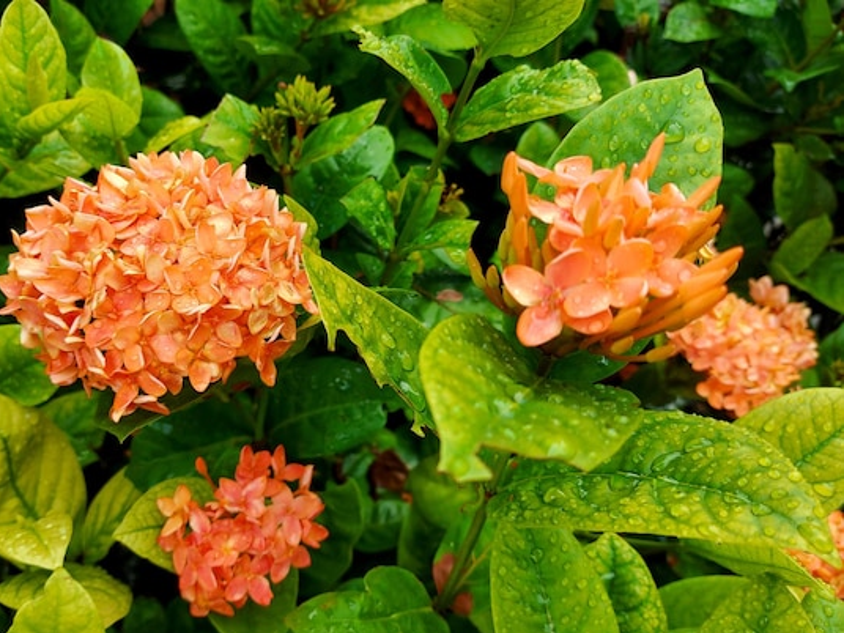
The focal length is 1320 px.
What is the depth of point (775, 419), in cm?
50.5
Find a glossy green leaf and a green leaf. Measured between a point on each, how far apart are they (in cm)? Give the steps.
Glossy green leaf: at (512, 403), depth ~ 37.4 cm
Green leaf: at (676, 490), depth ~ 39.1 cm
Difference in the image plane ~ 5.7 cm
Depth difference = 39.1 - 37.4 = 1.7 cm
Distance = sqrt(difference in the image plane**2 + depth difference**2) = sqrt(5.7**2 + 1.7**2) = 5.9 cm
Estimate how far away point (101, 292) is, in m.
0.448
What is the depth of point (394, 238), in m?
0.542
